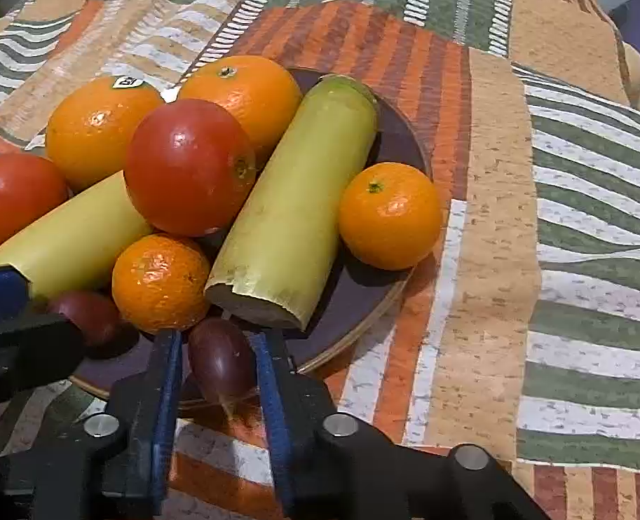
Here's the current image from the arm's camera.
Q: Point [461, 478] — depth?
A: 0.069 m
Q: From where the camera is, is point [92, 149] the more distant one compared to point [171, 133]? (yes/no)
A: Yes
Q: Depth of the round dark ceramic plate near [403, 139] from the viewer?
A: 0.180 m
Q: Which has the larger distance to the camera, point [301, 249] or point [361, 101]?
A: Point [361, 101]
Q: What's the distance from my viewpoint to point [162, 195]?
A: 0.131 m
